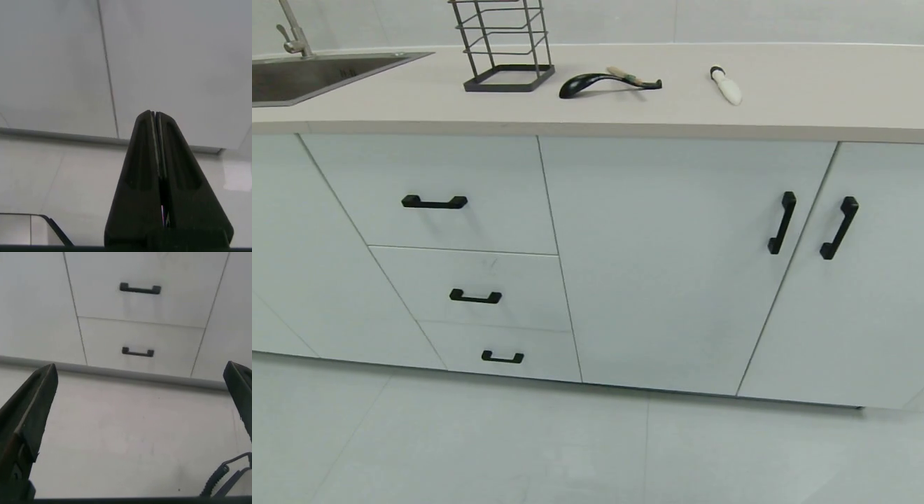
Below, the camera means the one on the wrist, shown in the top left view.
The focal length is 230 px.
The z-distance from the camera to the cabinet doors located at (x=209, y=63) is 50cm.
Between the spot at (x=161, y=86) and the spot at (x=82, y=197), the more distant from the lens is the spot at (x=82, y=197).
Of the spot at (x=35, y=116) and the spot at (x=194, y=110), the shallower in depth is the spot at (x=194, y=110).
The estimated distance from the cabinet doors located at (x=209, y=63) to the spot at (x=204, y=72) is 3cm.
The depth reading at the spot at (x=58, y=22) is 48cm.
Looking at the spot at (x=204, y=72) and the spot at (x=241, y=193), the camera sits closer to the spot at (x=204, y=72).
